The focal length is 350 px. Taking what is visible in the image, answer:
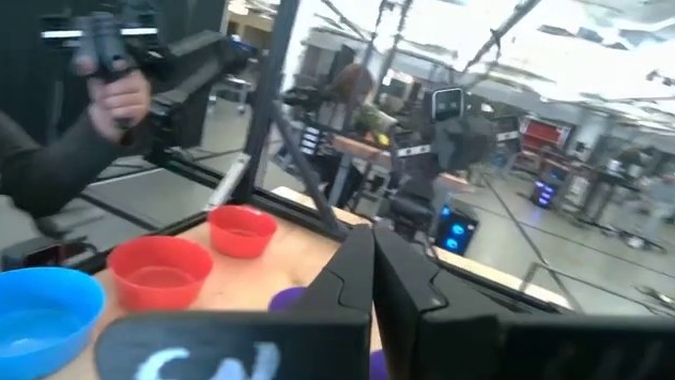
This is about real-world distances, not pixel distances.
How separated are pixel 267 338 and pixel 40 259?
569 millimetres

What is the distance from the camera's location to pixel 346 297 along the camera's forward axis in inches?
2.50

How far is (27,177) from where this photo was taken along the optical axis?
521 mm

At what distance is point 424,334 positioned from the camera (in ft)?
0.196

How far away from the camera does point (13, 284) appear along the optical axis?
0.395 metres

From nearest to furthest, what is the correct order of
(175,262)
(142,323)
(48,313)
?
1. (142,323)
2. (48,313)
3. (175,262)

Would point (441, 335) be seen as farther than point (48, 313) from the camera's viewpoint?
No

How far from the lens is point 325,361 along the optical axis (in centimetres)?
3.7

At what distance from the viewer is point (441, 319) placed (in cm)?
5.6

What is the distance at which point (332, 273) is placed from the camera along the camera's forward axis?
0.073 meters

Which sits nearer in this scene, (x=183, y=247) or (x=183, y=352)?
(x=183, y=352)

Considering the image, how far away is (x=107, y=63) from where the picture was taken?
433 millimetres

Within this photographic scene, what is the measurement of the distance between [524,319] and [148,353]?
0.039 metres

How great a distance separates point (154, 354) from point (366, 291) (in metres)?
0.039

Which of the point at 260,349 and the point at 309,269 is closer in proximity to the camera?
the point at 260,349

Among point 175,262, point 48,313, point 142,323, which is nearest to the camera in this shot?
point 142,323

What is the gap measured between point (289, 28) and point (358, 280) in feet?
2.608

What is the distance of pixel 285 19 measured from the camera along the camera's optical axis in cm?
76.0

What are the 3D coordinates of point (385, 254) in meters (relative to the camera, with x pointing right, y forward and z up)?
(0.012, 0.085, -0.016)

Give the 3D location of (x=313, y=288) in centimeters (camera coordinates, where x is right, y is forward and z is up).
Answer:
(-0.5, 6.7, -1.9)

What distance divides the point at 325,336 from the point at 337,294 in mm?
29

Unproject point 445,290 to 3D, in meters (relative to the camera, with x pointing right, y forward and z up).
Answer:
(0.021, 0.067, -0.019)
